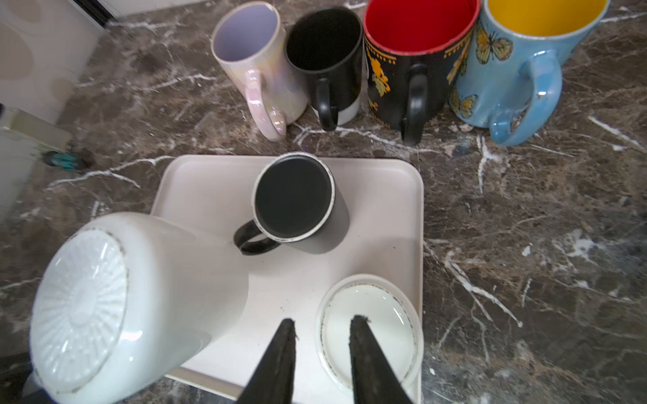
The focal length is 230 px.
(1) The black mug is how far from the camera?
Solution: ~0.200m
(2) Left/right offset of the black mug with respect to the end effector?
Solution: left by 0.023m
